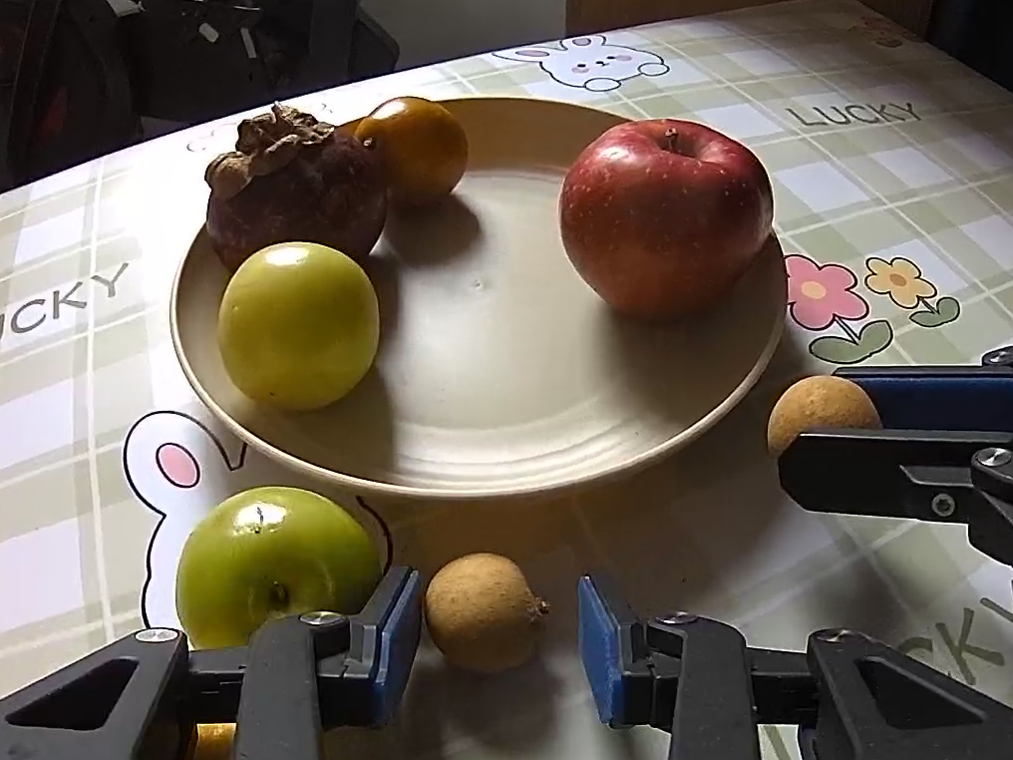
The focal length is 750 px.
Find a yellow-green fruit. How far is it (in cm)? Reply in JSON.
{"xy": [299, 325], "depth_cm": 19.0}
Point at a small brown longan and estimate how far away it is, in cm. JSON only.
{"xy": [482, 611], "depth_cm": 14.8}
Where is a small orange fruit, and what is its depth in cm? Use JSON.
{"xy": [415, 147], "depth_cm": 25.5}
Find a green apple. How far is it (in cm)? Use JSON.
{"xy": [275, 563], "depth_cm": 13.8}
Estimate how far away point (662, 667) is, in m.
0.11
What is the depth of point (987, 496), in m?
0.12
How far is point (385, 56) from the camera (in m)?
0.94
